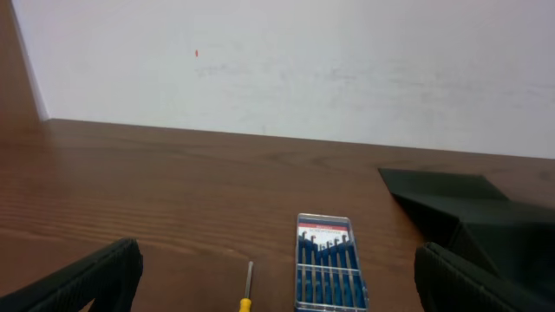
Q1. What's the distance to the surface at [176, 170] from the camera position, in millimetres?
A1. 487 millimetres

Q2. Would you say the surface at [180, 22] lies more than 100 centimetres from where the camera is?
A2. no

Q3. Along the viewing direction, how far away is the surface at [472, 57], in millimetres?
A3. 524 millimetres

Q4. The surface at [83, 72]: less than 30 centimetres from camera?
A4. no

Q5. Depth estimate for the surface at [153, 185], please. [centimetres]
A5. 44.1 centimetres

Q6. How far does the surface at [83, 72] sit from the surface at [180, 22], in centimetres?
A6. 25.3 centimetres

